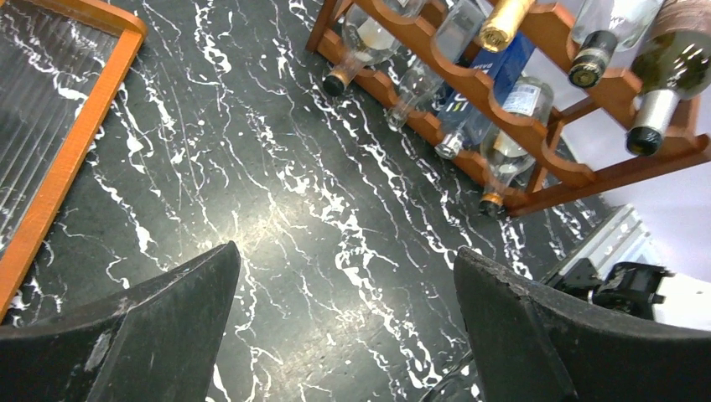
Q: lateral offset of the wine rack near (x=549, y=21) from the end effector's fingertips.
right 19.6 cm
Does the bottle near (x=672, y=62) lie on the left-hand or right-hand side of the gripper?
right
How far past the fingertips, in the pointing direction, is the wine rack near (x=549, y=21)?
about 27.5 cm
